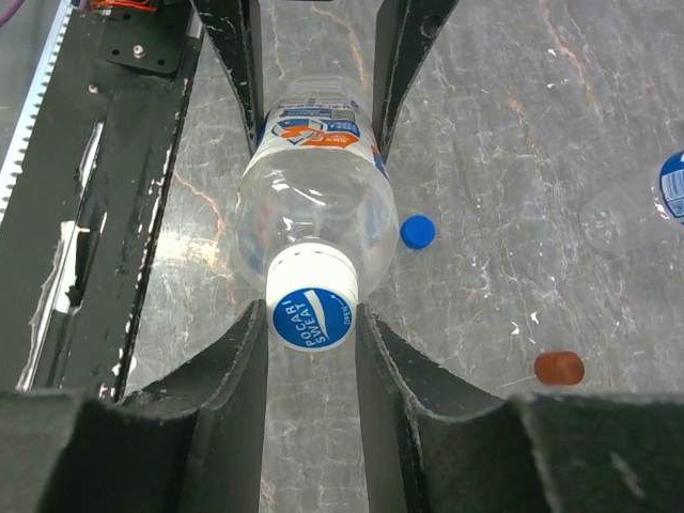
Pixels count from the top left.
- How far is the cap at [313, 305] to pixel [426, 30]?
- 0.115 m
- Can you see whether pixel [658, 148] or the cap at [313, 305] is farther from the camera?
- pixel [658, 148]
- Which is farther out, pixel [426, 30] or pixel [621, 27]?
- pixel [621, 27]
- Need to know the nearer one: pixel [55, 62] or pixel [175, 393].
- pixel [175, 393]
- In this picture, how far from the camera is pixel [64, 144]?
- 0.376 m
